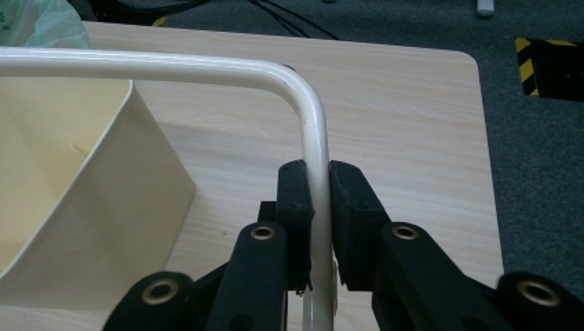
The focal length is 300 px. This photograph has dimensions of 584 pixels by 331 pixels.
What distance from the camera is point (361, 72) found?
391 millimetres

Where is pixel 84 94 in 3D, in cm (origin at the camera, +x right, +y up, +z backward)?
(-16.9, 5.8, -24.3)

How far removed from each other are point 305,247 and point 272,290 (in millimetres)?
25

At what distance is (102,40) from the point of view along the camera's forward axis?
0.469m

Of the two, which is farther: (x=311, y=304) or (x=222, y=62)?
(x=222, y=62)

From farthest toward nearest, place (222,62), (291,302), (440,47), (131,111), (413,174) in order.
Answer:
1. (440,47)
2. (413,174)
3. (291,302)
4. (131,111)
5. (222,62)

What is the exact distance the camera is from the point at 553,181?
38.65 inches

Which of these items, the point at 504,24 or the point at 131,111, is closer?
the point at 131,111

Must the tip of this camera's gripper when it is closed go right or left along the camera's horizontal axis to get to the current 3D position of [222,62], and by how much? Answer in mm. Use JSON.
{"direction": "left", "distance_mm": 37}

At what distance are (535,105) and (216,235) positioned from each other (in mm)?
1350

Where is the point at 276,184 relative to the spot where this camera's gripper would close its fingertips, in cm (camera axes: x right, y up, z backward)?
(-2.5, -1.3, -20.2)

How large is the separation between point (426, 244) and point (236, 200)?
0.257 metres

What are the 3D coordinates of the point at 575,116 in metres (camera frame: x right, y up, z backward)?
(1.050, 0.180, -1.102)

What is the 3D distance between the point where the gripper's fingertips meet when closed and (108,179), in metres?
0.141

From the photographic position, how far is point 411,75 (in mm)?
383

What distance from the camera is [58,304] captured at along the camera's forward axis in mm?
172

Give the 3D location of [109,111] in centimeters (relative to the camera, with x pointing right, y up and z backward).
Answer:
(-15.5, 4.6, -25.4)

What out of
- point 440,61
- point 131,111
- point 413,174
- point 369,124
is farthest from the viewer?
point 440,61

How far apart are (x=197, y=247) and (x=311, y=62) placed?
0.907 ft

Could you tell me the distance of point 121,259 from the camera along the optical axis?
0.214m

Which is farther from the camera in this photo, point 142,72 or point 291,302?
point 291,302

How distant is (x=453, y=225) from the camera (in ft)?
0.915

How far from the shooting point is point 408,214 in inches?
11.31

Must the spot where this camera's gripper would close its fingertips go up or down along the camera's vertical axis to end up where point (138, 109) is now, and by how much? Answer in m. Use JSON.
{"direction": "up", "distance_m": 0.044}

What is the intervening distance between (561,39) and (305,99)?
1753 mm

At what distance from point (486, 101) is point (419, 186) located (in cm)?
110.5

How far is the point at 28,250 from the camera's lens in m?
0.144
